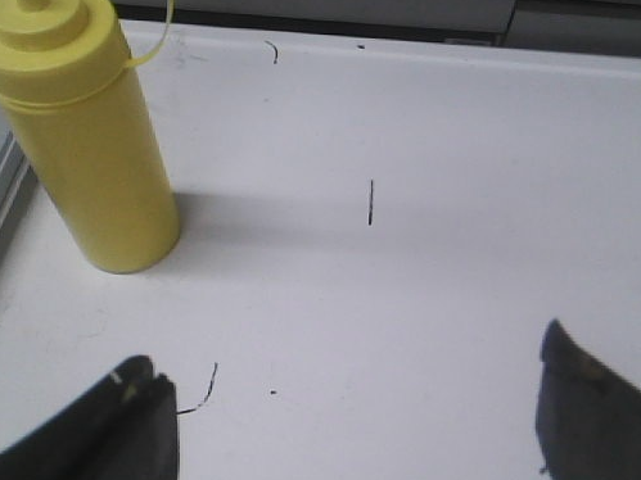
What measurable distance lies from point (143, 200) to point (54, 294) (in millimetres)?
90

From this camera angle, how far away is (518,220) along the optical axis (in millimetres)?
421

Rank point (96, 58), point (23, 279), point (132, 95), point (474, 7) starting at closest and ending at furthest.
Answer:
point (96, 58) < point (132, 95) < point (23, 279) < point (474, 7)

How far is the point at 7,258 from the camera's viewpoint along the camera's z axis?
0.395 metres

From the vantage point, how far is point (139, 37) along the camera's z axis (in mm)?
506

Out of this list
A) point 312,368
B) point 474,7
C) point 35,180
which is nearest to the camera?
point 312,368

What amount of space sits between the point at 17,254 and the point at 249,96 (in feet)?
0.635

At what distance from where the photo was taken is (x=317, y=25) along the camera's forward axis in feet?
1.707

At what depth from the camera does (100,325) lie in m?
0.373

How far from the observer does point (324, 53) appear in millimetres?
504

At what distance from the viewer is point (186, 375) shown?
35.8cm

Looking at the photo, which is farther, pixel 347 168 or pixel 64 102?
pixel 347 168

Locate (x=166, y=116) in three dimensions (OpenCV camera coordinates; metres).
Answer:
(-0.112, -0.090, 0.463)

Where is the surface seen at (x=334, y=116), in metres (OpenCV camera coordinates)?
(0.011, -0.092, 0.468)

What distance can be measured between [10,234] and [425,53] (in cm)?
33.1

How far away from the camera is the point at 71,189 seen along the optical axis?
1.047 feet

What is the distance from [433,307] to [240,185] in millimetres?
153

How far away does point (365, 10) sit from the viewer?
0.505 meters

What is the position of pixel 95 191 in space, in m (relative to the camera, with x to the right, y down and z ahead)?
(-0.112, -0.024, 0.322)

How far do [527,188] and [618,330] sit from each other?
0.113 metres

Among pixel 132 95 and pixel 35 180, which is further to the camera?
pixel 35 180

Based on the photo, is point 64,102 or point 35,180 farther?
point 35,180

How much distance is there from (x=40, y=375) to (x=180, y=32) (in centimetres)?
28.8
